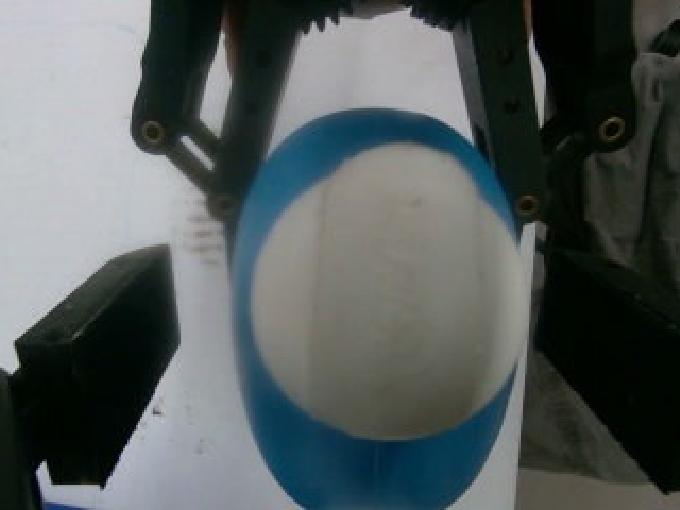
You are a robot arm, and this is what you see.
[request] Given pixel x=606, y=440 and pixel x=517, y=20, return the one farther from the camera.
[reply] Pixel x=606, y=440.
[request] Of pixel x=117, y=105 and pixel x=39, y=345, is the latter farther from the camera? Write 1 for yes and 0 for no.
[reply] 0
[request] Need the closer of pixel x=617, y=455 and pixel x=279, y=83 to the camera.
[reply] Pixel x=279, y=83.
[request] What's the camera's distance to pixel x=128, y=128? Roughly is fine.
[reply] 35 cm.
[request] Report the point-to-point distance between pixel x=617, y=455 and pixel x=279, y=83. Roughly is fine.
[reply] 44 cm.
